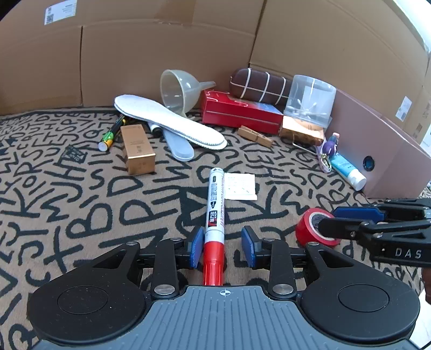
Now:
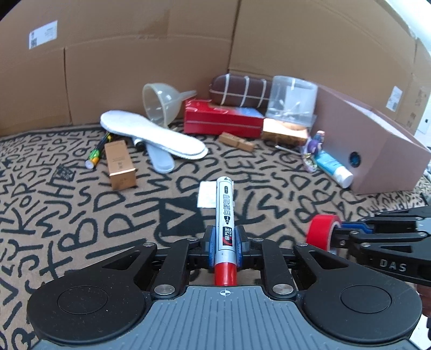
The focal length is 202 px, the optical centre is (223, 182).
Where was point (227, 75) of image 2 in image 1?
[248, 69]
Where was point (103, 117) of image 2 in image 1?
[117, 100]
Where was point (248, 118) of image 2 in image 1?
[267, 113]
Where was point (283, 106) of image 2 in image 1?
[301, 105]
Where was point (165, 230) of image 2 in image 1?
[188, 220]
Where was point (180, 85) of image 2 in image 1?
[200, 75]
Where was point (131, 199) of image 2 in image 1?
[150, 185]
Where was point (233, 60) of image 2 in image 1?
[254, 55]
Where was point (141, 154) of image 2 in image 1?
[157, 141]
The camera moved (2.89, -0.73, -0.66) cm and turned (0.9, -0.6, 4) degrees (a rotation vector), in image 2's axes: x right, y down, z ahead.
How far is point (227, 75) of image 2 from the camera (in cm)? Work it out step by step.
Match in image 1: (248, 69)
Lens distortion: too large to triangulate
Depth by eye ≈ 33.4 cm
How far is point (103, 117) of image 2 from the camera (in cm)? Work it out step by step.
Match in image 1: (117, 100)
Lens distortion: too large to triangulate
Depth by eye ≈ 32.3 cm
